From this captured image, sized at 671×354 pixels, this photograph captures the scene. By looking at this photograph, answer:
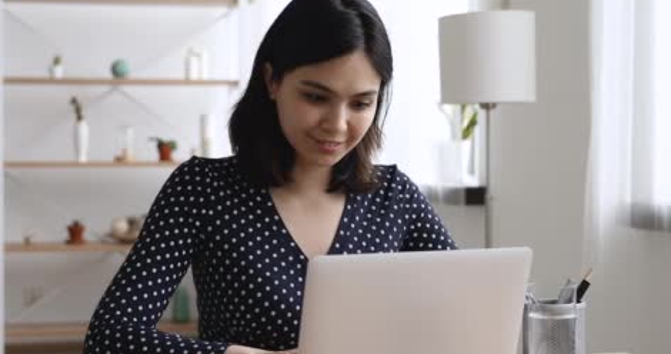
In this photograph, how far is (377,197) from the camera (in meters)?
1.93

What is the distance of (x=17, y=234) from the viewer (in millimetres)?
5513

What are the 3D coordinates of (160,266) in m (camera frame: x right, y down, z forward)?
(-0.26, 0.13, 1.69)

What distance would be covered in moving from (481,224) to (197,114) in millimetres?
1944

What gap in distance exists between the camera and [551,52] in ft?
11.7

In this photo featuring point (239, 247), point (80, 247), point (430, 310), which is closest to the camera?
point (430, 310)

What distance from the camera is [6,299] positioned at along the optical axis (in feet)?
18.2

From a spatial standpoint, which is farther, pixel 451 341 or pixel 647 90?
pixel 647 90

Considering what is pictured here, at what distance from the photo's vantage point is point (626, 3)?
9.79 ft

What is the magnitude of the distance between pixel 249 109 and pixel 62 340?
3.97 meters

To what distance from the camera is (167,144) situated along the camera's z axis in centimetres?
535

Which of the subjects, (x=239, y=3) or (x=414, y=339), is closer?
(x=414, y=339)

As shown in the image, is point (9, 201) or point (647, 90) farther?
point (9, 201)

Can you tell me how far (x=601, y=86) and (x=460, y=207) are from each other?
4.77ft

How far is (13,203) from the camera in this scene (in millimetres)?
5501

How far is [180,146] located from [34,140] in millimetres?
692

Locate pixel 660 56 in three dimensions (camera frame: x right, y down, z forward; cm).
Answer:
(80, -30, 285)

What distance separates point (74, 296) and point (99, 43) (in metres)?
1.22

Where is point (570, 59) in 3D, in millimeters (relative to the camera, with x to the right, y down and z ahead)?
(705, -354, 3460)

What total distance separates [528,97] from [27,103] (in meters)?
3.02

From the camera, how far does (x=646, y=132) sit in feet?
9.53

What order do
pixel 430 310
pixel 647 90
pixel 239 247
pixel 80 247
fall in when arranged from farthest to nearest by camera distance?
pixel 80 247 > pixel 647 90 > pixel 239 247 > pixel 430 310

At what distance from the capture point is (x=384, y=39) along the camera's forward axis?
171 cm
